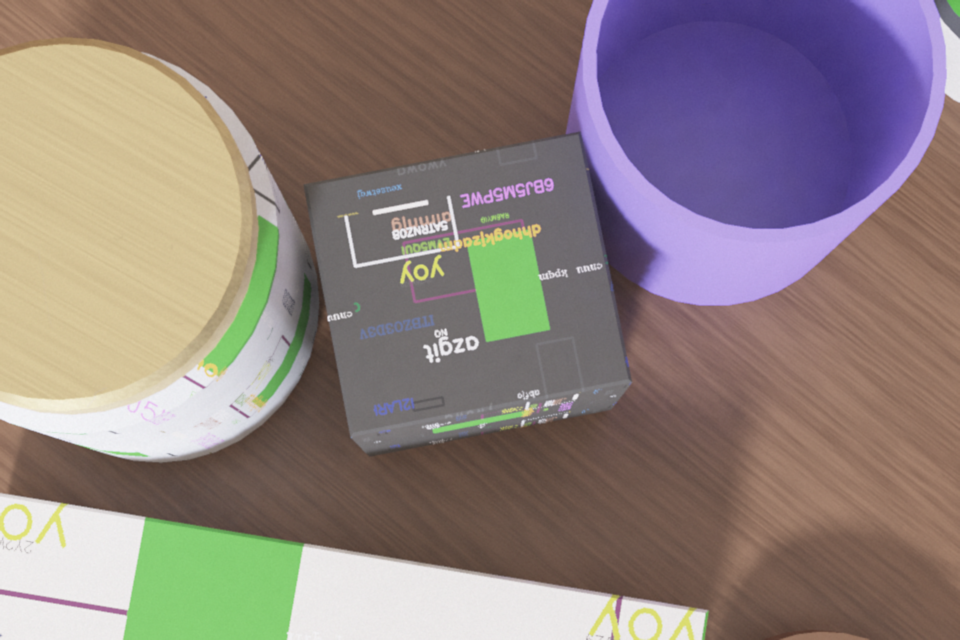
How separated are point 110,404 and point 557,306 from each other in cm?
10.9

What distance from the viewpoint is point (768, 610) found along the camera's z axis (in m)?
0.545

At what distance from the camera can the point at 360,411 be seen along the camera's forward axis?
18.49 inches

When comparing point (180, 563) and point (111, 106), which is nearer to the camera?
point (111, 106)

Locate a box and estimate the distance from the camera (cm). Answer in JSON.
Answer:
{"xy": [468, 294], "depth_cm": 47.3}

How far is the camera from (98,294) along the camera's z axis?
41.6 cm

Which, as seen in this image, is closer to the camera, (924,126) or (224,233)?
(224,233)

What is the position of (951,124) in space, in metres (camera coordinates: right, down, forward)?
(0.128, -0.053, 0.561)

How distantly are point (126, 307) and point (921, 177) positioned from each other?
24.1 centimetres

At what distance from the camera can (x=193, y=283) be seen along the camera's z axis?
1.366 feet

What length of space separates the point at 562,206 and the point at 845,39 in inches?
3.84

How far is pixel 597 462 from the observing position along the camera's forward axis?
550mm

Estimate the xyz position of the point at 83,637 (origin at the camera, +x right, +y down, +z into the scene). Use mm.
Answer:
(-97, 78, 507)

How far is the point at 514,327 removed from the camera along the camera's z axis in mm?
472

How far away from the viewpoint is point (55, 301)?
0.416 meters

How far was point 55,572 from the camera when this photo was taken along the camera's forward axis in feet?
1.670

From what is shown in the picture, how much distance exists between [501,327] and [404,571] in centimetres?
7.4

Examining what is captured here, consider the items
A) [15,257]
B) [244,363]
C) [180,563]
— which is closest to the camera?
[15,257]
